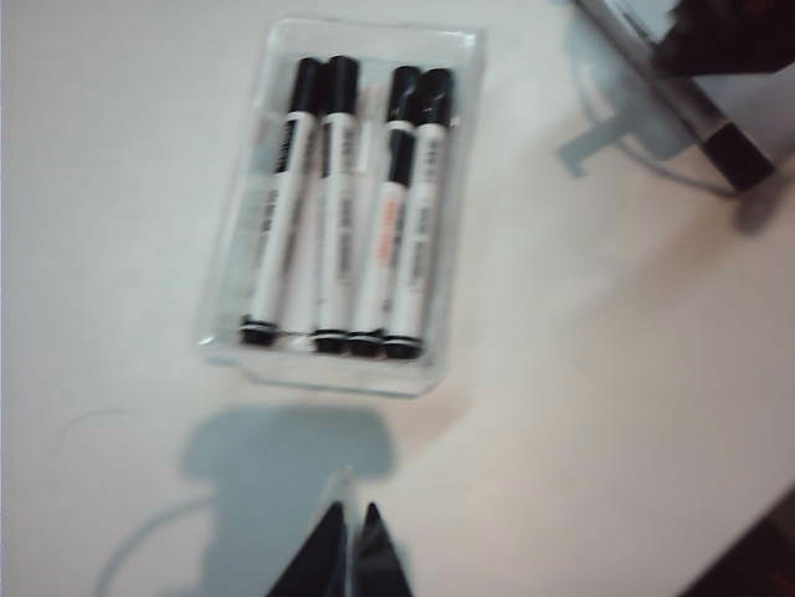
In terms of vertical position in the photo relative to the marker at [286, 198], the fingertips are further down.
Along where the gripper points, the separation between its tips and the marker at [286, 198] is 7.2 inches.
